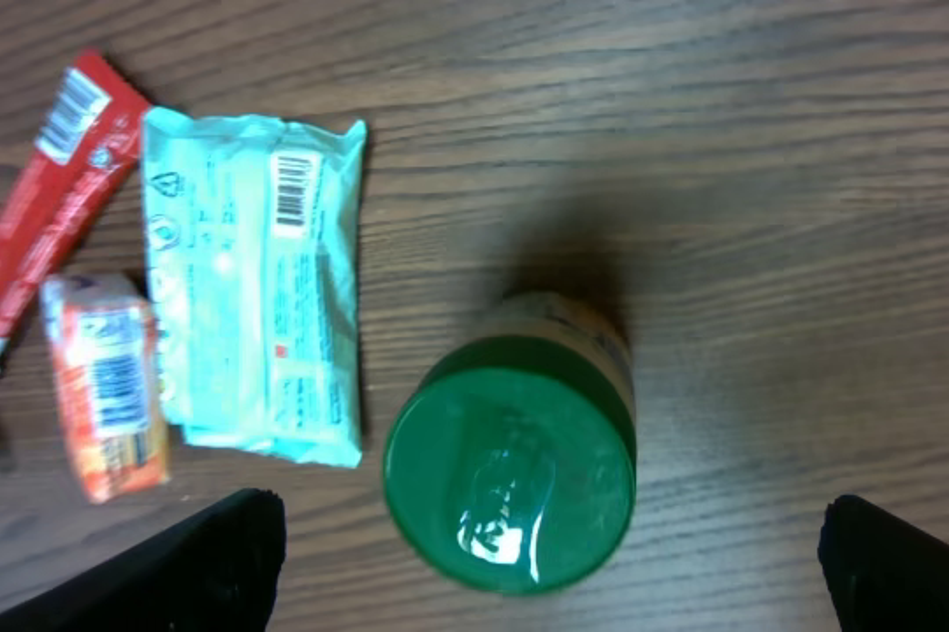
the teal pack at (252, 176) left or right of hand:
Left
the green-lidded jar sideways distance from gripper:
1.1 centimetres left
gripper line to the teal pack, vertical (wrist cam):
3.3 centimetres up
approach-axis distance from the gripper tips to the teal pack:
12.7 centimetres
